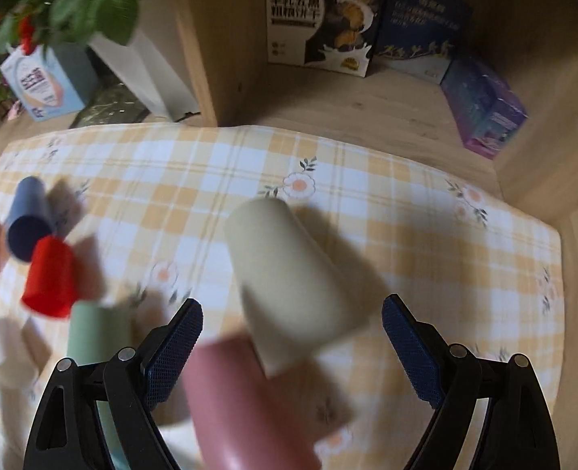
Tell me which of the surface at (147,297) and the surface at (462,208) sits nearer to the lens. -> the surface at (147,297)
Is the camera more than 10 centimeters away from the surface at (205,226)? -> yes
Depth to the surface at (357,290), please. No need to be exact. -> 20 centimeters
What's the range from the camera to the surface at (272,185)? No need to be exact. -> 23 centimeters
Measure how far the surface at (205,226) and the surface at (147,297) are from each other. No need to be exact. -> 8 centimeters
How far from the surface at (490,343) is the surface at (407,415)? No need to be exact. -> 11 centimeters
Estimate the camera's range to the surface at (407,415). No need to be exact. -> 15 centimeters
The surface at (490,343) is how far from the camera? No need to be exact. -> 17 centimeters
